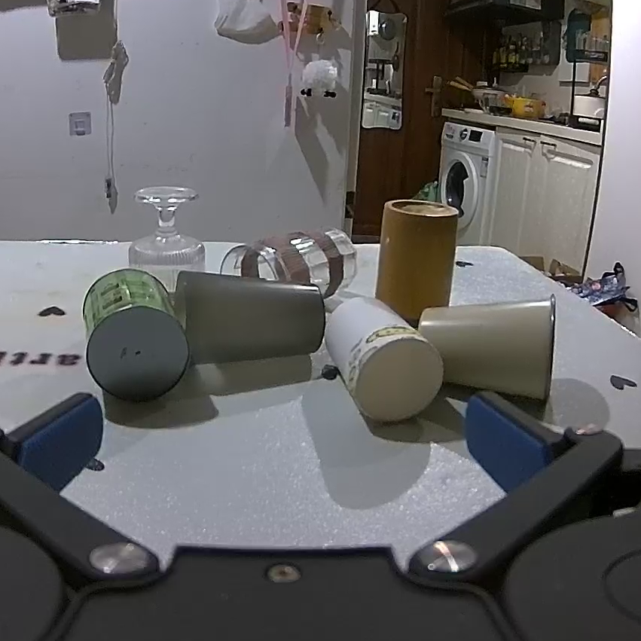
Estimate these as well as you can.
gripper opening for the white cup near [391, 369] (cm) ... 5.5
viewer distance to the white cup near [391, 369] (cm) ... 34.4
camera-to-brown-sleeved cup near [416, 260] distance (cm) ... 45.5
the beige cup near [492, 346] depth (from camera) (cm) ... 37.0
